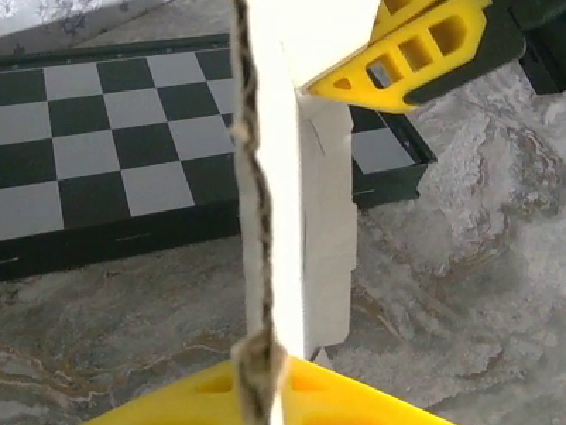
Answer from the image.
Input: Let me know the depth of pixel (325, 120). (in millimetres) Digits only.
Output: 198
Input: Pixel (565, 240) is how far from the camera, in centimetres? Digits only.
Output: 42.7
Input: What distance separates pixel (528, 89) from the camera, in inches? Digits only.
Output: 21.6
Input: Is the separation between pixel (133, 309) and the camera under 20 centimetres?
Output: No.
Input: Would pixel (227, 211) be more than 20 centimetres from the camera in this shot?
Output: Yes.
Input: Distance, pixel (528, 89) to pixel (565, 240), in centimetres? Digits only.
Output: 18.9
